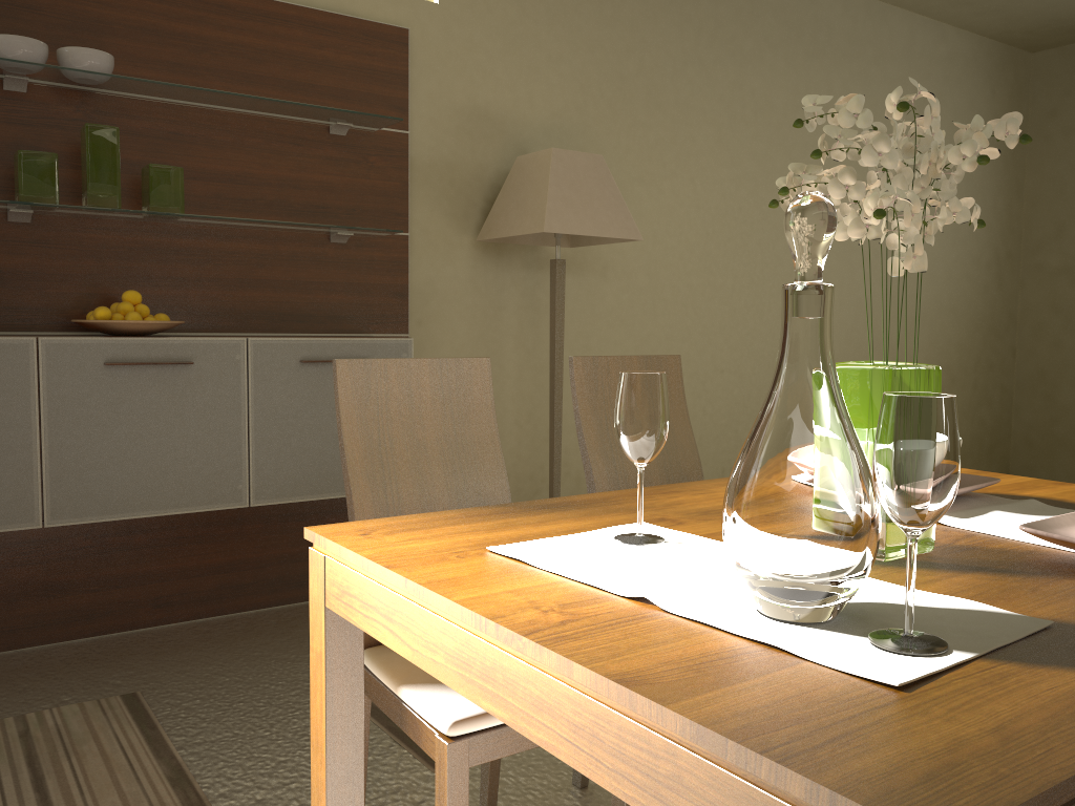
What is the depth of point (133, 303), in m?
2.925
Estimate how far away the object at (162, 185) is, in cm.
308.2
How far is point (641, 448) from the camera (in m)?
1.235
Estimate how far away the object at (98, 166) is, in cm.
295.1
